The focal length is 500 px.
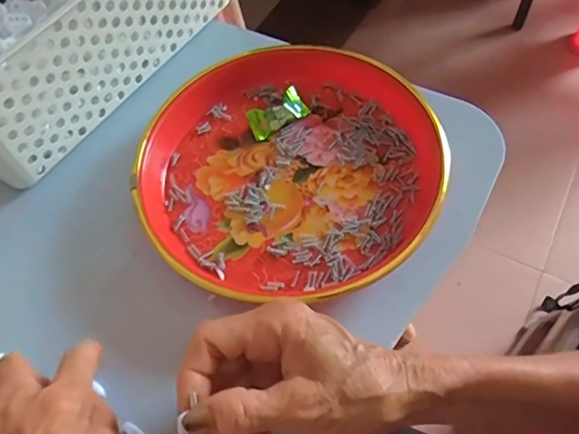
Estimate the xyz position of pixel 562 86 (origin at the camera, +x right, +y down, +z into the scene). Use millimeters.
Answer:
(758, -361, 1391)

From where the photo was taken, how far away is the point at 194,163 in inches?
15.48

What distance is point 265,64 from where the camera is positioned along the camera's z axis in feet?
1.374

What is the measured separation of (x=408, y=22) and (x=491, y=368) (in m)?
1.594

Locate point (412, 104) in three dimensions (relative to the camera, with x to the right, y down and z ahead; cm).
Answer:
(9.4, -8.5, 38.2)

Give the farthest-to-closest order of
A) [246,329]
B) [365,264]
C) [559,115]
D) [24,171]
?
[559,115] → [24,171] → [365,264] → [246,329]

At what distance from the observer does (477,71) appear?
152.3cm

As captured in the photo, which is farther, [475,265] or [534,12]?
[534,12]

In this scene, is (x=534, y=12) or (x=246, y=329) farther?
(x=534, y=12)

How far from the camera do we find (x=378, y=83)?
0.397 m

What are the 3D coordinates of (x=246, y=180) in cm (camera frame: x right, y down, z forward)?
(-3.2, -2.8, 38.0)

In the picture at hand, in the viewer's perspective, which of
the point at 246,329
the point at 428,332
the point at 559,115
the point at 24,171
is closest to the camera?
the point at 246,329

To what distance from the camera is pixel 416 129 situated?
1.244ft

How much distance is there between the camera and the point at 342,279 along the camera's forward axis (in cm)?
33.1

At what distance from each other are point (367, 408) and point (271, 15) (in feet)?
6.389

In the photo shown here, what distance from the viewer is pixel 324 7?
1848 millimetres

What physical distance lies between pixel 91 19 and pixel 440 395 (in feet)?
1.093

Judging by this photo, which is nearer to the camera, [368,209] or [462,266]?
[368,209]

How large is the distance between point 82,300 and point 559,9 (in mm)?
1732

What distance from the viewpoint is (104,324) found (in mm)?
343

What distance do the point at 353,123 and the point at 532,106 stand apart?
132.5 centimetres

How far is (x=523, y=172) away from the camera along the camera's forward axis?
171.5 centimetres
